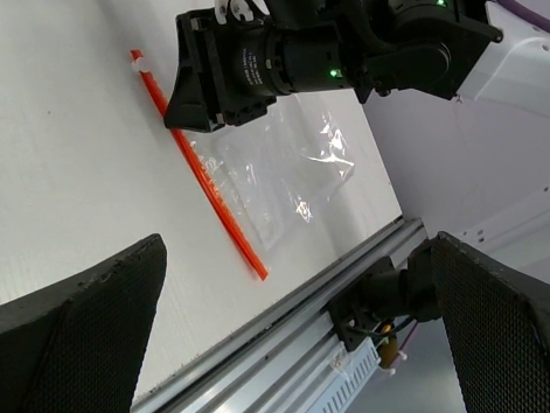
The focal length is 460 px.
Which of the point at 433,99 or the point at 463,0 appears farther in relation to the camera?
the point at 433,99

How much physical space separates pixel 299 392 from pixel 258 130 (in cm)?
30.8

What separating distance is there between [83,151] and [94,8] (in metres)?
0.147

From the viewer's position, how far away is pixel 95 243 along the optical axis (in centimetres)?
36.7

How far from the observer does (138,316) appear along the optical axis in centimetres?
12.7

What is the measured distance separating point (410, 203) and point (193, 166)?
1.865 ft

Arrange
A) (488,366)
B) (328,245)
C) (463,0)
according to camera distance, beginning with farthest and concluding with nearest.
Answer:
(328,245) > (463,0) > (488,366)

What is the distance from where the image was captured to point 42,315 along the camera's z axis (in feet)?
0.279

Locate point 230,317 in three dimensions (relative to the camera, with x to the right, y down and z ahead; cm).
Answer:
(-4.3, 10.9, 45.4)

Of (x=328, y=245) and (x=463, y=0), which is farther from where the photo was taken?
(x=328, y=245)

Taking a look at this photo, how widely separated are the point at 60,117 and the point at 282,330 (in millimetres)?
305

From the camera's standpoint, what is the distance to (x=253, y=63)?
1.193ft

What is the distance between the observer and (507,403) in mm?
93

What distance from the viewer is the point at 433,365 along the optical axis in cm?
76.3

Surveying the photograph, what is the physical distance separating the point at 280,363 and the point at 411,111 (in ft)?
1.873

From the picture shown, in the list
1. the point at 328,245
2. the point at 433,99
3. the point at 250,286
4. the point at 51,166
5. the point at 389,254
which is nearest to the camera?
the point at 51,166

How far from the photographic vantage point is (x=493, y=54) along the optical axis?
295mm

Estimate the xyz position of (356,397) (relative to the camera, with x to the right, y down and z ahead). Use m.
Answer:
(0.102, 0.238, 0.572)

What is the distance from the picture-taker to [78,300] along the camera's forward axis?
0.311ft

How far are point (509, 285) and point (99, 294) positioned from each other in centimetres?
8.9

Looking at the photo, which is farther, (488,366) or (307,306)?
(307,306)

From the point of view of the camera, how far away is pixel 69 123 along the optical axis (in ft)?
1.236

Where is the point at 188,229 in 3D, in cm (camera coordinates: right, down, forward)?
(-8.2, 2.1, 44.3)
